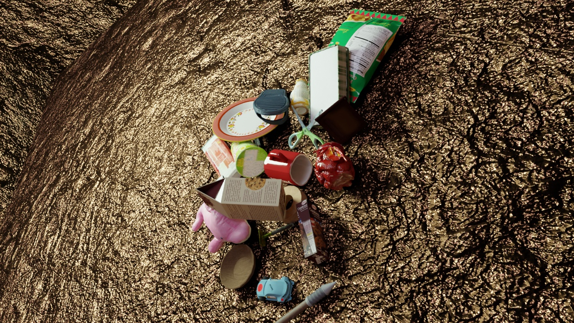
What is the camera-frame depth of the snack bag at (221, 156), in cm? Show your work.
Opposite edges: (213, 135), (239, 177)
True span across the line of sight ≈ 15.8 cm
Apparent span = √((239 - 213)² + (177 - 135)²) = 49 px
Focal length ≈ 410 px
Depth = focal length × true span / apparent span = 410 × 15.8 / 49 = 132.2 cm
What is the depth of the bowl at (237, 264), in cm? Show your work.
Opposite edges: (236, 244), (236, 288)
True span across the line of sight ≈ 11.2 cm
Apparent span = 288 - 244 = 44 px
Depth = focal length × true span / apparent span = 410 × 11.2 / 44 = 104.4 cm
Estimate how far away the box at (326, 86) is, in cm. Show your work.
Opposite edges: (344, 46), (310, 119)
True span across the line of sight ≈ 21.0 cm
Apparent span = √((344 - 310)² + (119 - 46)²) = 81 px
Depth = focal length × true span / apparent span = 410 × 21.0 / 81 = 106.3 cm
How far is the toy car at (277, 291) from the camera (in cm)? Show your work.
Opposite edges: (256, 289), (292, 289)
True span across the line of sight ≈ 8.4 cm
Apparent span = 292 - 256 = 36 px
Depth = focal length × true span / apparent span = 410 × 8.4 / 36 = 95.7 cm
